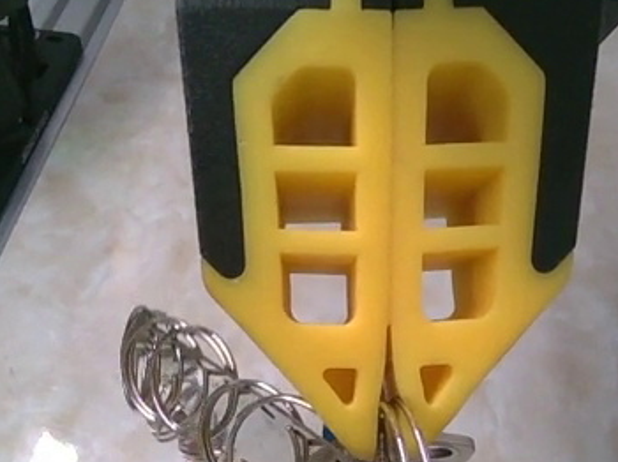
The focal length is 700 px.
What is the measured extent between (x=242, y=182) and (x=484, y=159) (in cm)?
3.1

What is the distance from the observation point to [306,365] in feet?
0.315

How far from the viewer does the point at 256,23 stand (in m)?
0.087

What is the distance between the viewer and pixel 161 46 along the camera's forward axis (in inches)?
20.22

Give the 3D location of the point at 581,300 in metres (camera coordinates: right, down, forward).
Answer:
(0.153, 0.039, 0.381)

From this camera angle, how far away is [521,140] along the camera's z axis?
9.0 centimetres

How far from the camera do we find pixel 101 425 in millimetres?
322

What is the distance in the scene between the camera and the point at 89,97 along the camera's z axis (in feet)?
1.555

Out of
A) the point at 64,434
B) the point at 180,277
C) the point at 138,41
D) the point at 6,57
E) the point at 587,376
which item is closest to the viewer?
the point at 64,434

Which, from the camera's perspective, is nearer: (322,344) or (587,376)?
(322,344)

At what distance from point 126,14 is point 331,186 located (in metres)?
0.488

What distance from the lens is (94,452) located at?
313mm

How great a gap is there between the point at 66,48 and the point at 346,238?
45.1 centimetres

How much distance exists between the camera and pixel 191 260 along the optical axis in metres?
0.388

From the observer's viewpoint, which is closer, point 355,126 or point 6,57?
point 355,126

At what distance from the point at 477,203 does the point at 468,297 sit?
0.014m

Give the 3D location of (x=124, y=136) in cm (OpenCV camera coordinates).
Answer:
(-11.6, -5.9, 45.1)

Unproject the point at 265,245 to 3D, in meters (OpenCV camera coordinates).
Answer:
(-0.006, 0.002, 0.093)

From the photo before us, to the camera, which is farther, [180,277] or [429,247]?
[180,277]

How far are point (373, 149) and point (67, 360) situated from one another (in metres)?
0.294

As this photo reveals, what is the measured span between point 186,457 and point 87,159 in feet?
0.680

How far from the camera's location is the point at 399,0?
0.087 metres

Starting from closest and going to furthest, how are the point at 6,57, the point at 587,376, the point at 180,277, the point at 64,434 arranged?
1. the point at 64,434
2. the point at 587,376
3. the point at 180,277
4. the point at 6,57
